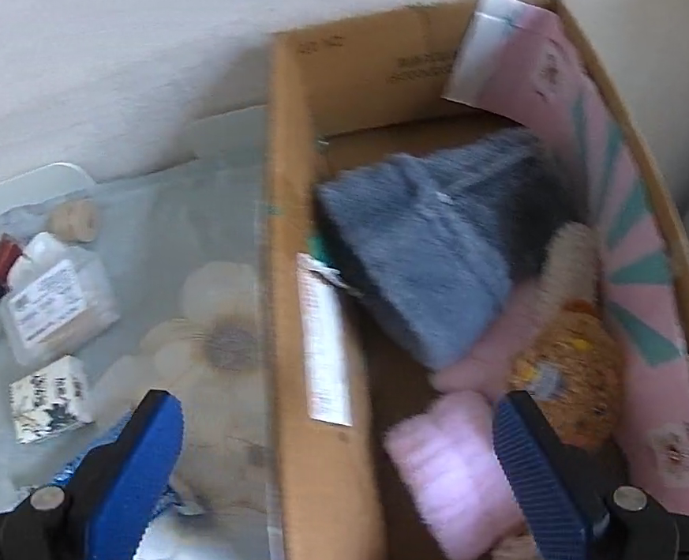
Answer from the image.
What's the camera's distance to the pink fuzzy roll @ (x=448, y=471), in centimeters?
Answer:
~18.1cm
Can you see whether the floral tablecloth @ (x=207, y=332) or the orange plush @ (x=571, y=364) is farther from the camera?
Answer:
the floral tablecloth
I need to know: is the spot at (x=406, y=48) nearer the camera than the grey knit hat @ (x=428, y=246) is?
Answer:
nope
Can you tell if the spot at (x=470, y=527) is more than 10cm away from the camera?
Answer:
yep
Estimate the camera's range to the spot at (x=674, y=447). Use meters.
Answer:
~0.144m
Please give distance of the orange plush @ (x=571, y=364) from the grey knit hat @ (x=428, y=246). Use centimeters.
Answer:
~7.4cm
